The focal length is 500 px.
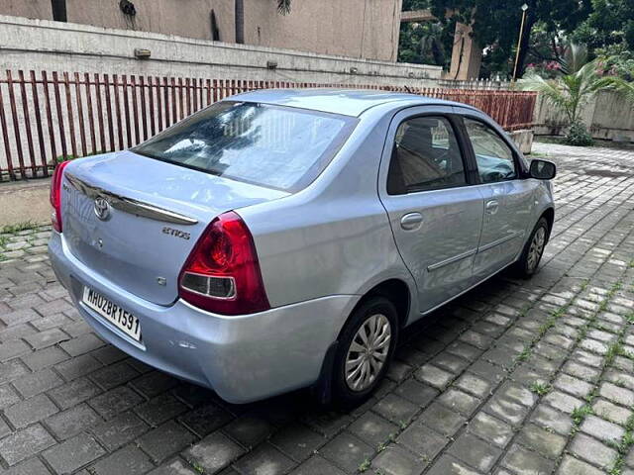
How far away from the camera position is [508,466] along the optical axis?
242 centimetres

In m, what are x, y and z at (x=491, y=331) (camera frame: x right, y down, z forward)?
(1.32, 0.71, 3.79)

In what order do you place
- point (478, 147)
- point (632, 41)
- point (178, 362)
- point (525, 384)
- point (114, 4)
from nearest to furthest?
1. point (178, 362)
2. point (525, 384)
3. point (478, 147)
4. point (114, 4)
5. point (632, 41)

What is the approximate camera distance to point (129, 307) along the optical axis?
233 cm

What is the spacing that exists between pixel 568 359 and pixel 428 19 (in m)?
35.3

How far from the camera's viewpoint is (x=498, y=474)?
93.0 inches

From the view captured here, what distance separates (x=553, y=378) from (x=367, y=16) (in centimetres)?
1992

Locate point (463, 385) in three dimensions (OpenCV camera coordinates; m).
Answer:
(0.89, 0.90, 3.06)

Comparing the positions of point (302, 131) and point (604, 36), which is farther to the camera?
point (604, 36)

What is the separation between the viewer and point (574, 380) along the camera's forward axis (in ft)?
10.5

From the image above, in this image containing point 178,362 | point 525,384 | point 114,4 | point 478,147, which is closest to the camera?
point 178,362

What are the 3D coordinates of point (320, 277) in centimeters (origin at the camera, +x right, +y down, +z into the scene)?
(2, 18, 228)

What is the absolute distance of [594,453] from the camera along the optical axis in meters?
2.54

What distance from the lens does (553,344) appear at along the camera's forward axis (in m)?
3.64

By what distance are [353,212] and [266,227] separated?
1.73 feet

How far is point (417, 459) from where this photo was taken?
243 cm

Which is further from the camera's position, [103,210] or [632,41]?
[632,41]

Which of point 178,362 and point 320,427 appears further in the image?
point 320,427

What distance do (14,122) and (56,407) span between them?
414 cm

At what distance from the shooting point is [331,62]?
15.0 m

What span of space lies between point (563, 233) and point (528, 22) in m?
30.3

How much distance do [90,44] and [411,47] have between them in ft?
132

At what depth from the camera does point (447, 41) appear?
116 ft
